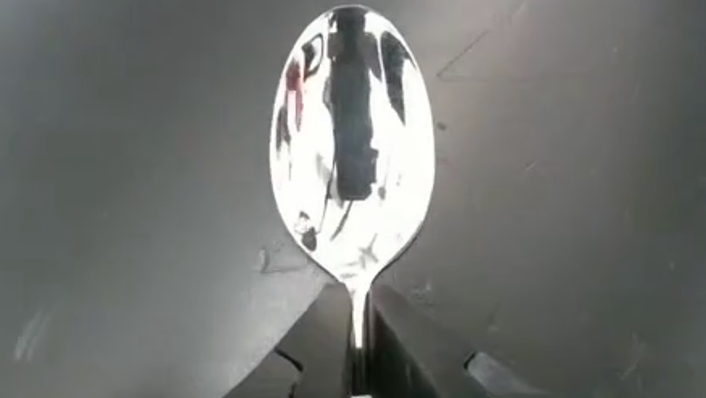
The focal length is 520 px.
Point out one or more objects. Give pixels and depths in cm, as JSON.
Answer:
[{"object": "silver spoon", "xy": [353, 144], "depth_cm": 10.8}]

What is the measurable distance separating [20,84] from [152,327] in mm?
68

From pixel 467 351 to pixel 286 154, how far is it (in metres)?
0.055

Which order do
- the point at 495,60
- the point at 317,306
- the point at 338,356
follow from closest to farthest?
the point at 338,356, the point at 317,306, the point at 495,60

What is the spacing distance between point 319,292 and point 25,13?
10.1 cm

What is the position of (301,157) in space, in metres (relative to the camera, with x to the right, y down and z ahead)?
(-0.011, -0.008, 0.108)

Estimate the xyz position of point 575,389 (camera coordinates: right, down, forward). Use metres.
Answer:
(0.041, 0.035, 0.099)

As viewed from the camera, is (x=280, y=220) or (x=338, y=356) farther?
(x=280, y=220)

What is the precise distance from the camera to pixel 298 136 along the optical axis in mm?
109

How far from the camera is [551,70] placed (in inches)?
4.72

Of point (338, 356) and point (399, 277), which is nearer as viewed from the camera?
point (338, 356)

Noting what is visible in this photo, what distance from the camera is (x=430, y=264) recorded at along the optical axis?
0.347 ft

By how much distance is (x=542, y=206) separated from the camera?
4.33 inches

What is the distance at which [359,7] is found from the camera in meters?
0.117

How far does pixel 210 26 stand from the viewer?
124 mm

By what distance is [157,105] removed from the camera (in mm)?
117

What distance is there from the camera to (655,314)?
0.339 feet

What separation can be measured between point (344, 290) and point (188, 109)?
54 mm
